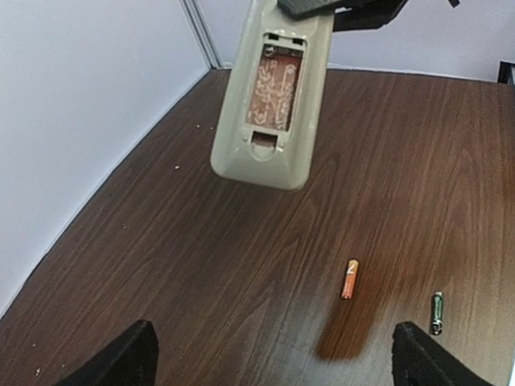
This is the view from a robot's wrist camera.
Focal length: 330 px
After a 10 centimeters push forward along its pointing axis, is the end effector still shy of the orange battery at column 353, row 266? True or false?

true

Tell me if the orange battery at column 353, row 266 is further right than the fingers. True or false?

true

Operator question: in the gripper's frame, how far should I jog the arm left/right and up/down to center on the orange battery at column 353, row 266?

right by 8.6 centimeters, down by 14.9 centimeters

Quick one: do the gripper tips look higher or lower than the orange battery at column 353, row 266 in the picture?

lower

